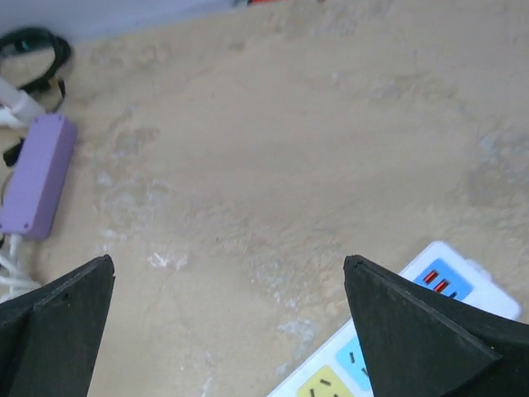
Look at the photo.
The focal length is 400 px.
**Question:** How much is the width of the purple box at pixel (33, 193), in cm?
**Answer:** 6.0 cm

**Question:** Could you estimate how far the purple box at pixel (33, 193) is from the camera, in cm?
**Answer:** 45.2 cm

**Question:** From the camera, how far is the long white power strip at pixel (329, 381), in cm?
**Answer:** 30.4 cm

